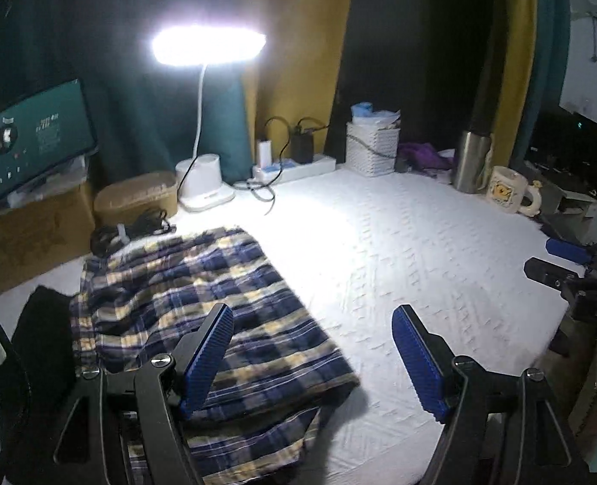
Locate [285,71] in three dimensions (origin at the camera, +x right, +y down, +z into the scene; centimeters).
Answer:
(-3.1, -34.9, 45.8)

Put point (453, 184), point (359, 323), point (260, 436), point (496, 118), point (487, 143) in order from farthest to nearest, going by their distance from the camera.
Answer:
point (496, 118) → point (453, 184) → point (487, 143) → point (359, 323) → point (260, 436)

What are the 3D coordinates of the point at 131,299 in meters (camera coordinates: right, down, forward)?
(-0.169, 0.057, 0.222)

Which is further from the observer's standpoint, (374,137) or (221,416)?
(374,137)

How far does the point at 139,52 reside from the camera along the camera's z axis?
0.29 m

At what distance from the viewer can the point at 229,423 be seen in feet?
0.56

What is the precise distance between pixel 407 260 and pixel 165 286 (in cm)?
31.7

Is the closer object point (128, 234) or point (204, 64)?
point (204, 64)

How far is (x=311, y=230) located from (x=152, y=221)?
26.4 centimetres

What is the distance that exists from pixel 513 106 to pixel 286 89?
74.1 centimetres

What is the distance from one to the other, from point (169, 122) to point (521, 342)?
25.90 inches

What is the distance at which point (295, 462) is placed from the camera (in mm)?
142

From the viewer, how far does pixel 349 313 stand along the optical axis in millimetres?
285

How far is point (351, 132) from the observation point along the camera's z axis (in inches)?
22.24

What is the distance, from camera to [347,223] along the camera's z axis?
0.43 m

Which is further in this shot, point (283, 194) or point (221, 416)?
point (283, 194)

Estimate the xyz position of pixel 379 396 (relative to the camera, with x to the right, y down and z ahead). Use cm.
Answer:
(7.3, 14.2, 20.4)

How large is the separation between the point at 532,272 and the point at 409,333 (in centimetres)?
16.9

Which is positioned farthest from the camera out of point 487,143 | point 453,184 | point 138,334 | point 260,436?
point 453,184

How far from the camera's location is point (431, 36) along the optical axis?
1.780 ft

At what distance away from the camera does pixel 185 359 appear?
75mm

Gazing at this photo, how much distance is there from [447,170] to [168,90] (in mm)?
668

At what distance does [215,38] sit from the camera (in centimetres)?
26.0
